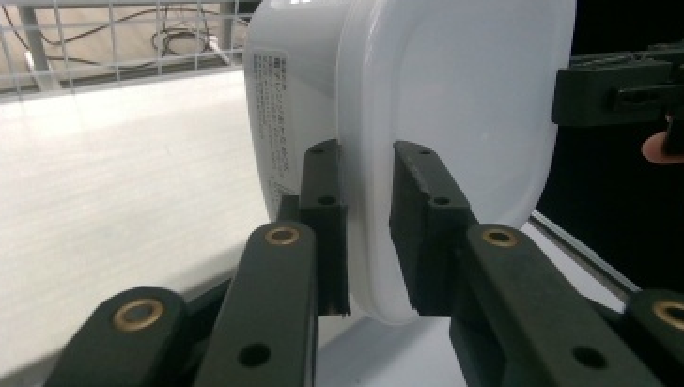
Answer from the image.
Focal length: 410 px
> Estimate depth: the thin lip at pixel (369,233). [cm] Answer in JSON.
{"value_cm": 12.2}
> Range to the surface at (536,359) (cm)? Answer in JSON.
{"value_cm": 5.0}
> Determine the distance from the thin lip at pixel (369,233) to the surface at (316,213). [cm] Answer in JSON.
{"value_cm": 4.5}
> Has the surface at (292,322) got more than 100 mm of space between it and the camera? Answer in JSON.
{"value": false}
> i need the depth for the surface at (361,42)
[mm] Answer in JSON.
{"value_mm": 107}
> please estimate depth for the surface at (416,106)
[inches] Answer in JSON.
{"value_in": 5.7}
